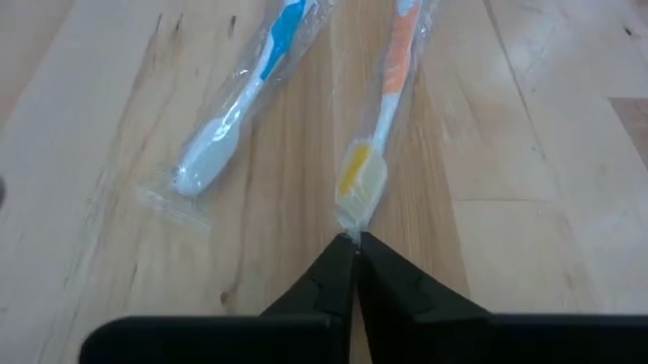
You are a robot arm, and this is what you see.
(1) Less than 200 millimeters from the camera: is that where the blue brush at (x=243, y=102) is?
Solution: Yes.
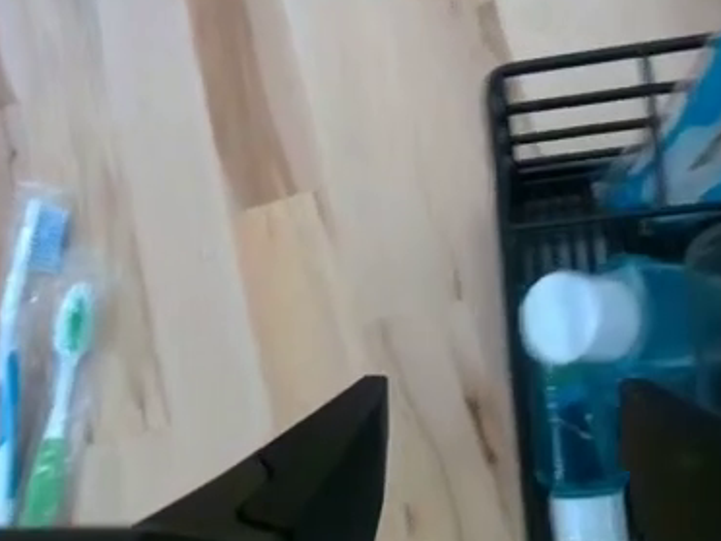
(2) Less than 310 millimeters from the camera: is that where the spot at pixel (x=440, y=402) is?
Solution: Yes.
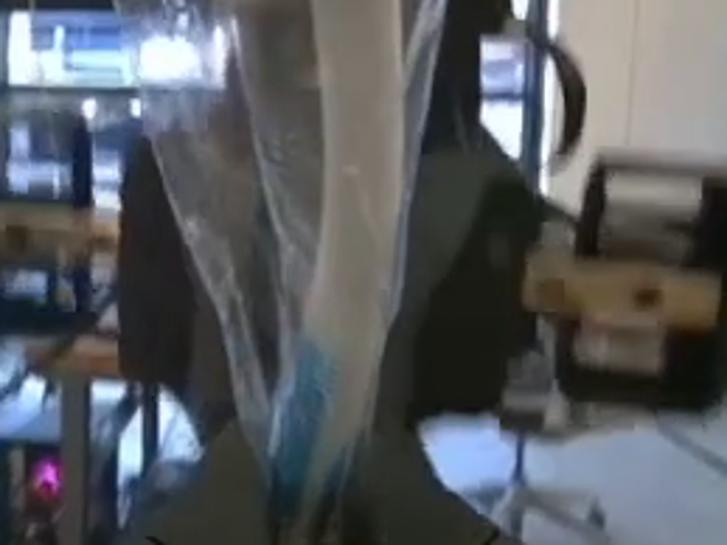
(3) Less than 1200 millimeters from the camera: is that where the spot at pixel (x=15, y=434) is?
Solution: No.
